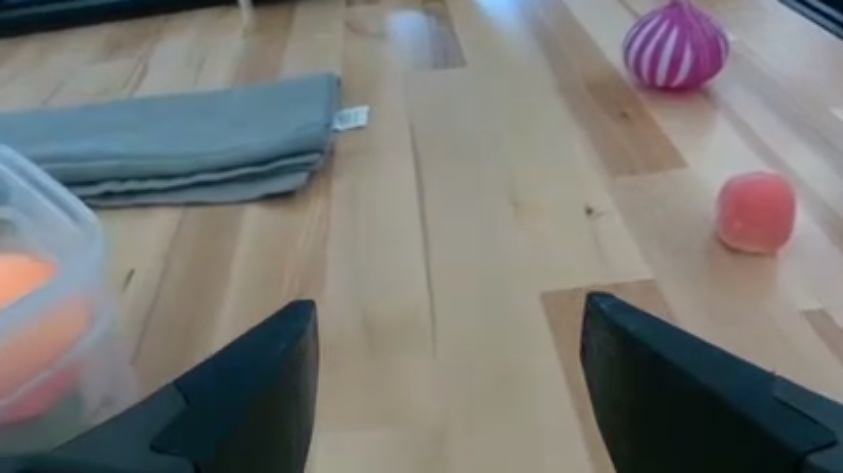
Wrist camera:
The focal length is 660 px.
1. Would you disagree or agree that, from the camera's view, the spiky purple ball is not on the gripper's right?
disagree
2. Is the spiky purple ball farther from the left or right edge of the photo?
left
